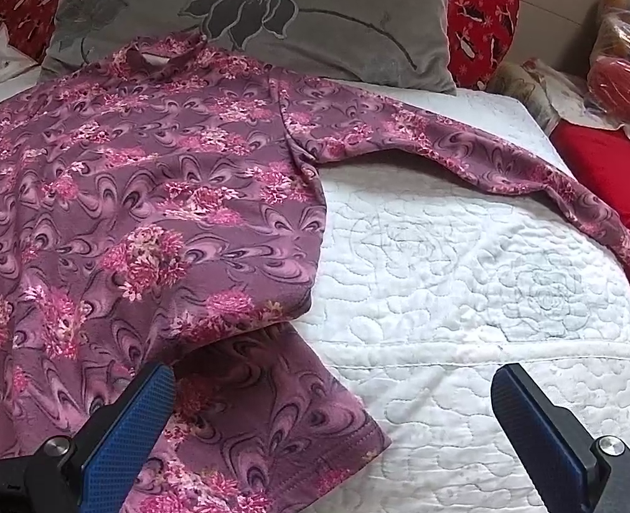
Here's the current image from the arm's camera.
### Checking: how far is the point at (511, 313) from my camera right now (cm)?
about 24.9 cm

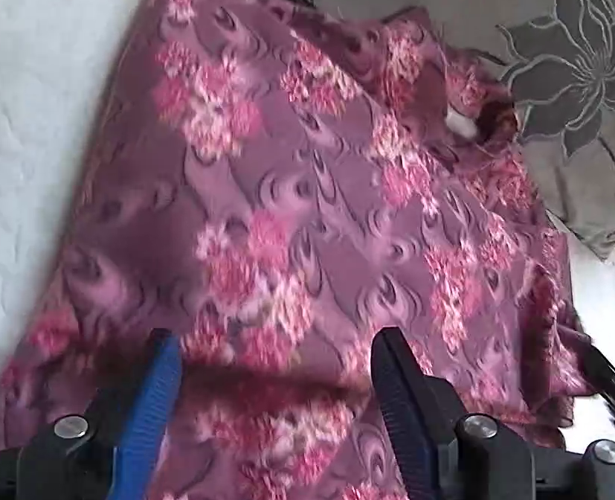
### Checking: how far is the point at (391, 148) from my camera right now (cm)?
about 26.2 cm

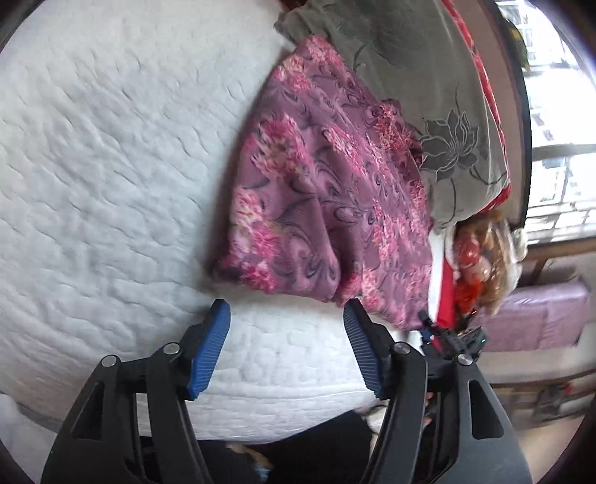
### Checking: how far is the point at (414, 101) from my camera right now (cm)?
about 27.0 cm

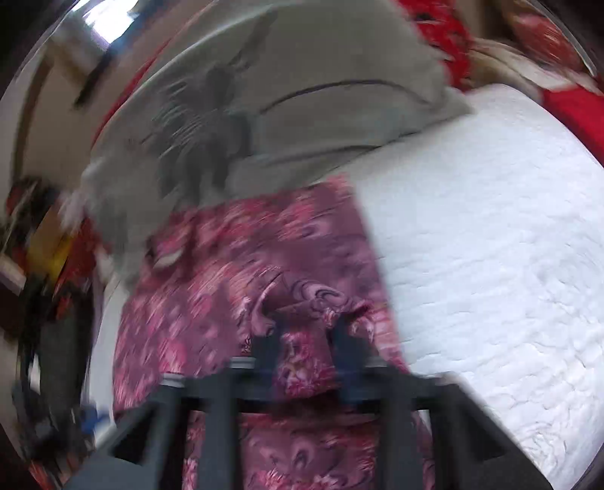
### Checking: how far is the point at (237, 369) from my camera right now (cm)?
about 7.5 cm

